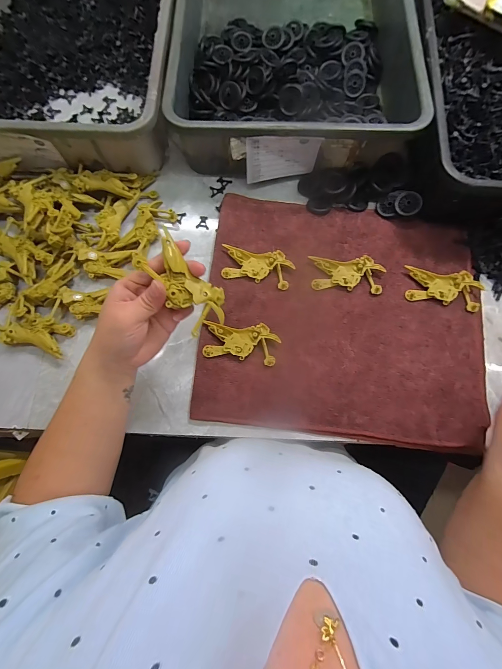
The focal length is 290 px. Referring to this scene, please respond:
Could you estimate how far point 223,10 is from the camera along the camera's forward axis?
576mm

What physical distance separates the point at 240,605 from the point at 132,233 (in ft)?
1.45

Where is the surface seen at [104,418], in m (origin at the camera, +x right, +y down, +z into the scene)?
(-0.161, 0.093, 0.323)

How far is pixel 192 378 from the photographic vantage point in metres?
0.41

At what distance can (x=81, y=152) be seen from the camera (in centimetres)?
44.1

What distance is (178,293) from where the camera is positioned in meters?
0.28

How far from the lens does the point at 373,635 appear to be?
0.18 m

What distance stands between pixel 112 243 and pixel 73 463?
0.30 meters

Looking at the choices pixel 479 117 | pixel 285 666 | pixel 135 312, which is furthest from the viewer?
pixel 479 117

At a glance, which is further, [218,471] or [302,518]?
[218,471]

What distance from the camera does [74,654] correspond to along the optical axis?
0.525 ft

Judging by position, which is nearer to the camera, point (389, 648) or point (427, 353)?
point (389, 648)

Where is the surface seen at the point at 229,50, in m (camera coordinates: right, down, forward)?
(-0.036, -0.485, 0.503)

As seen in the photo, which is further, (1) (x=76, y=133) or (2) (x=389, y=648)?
(1) (x=76, y=133)

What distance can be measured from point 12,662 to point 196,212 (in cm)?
48.5

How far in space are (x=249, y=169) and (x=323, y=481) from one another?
1.394 ft

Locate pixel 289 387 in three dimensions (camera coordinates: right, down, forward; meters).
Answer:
(0.052, 0.071, 0.394)

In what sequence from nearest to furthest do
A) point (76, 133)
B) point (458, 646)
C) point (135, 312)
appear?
point (458, 646)
point (135, 312)
point (76, 133)

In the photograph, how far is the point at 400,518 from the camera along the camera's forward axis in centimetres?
26.6

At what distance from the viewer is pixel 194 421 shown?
390 mm

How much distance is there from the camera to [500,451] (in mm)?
293

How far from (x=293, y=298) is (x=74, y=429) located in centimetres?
31.0

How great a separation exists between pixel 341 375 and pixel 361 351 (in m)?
0.04
